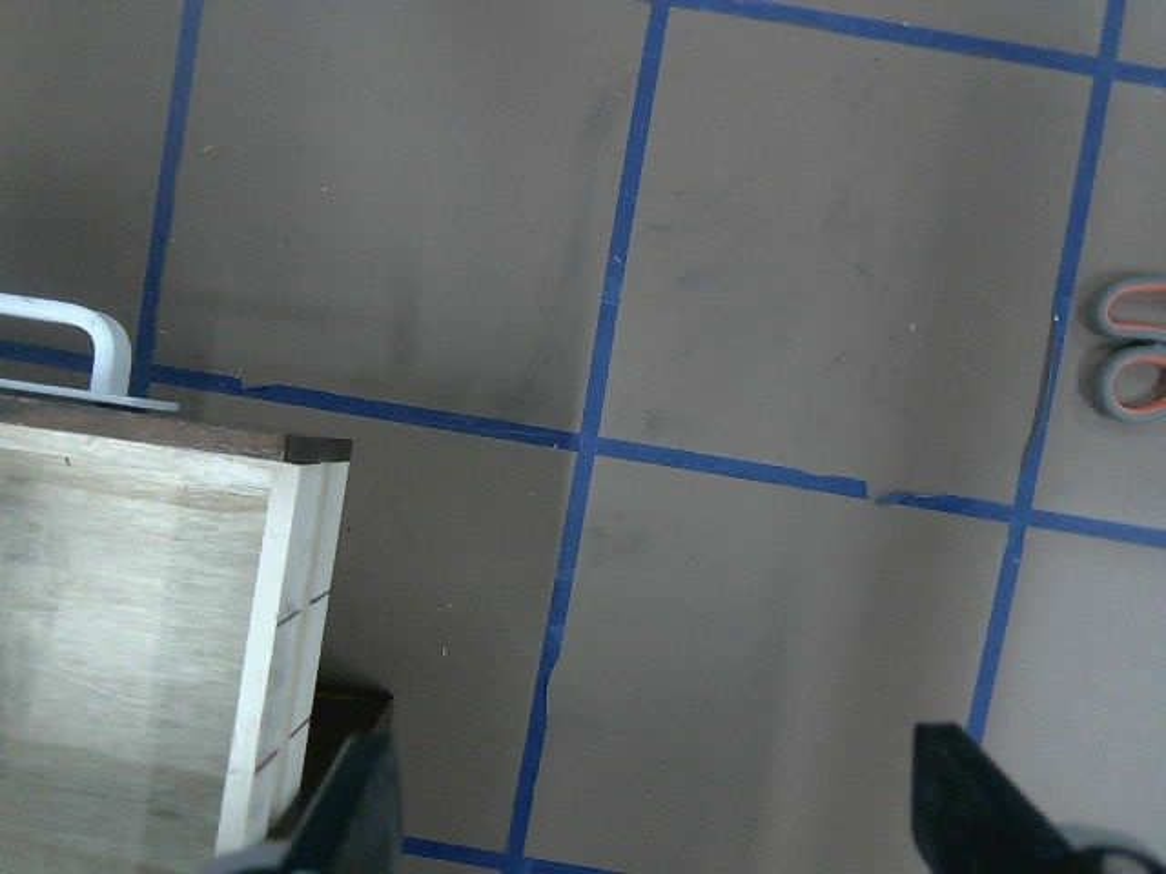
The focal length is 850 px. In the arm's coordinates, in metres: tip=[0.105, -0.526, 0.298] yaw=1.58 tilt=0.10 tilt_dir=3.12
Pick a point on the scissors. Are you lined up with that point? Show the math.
Scissors: at (1139, 328)
Spot straight below the gripper: (613, 543)
Error right in the image ≈ 0.279 m
Error up in the image ≈ 0.109 m
Image right, in the arm's axes = (cos(yaw), sin(yaw)) = (cos(1.58), sin(1.58)) = (-0.009, 1.000)
Image up, in the arm's axes = (-sin(yaw), cos(yaw)) = (-1.000, -0.009)
Move = error right · image right + error up · image up = 0.279 · (-0.009, 1.000) + 0.109 · (-1.000, -0.009) = (-0.112, 0.278) m
Goal = tip + move = (0.105, -0.526) + (-0.112, 0.278) = (-0.007, -0.248) m
Distance to move = √((-0.112)² + 0.278²) = 0.300 m
Lined up (within 0.02 m)? 0.300 ≥ 0.02, so no
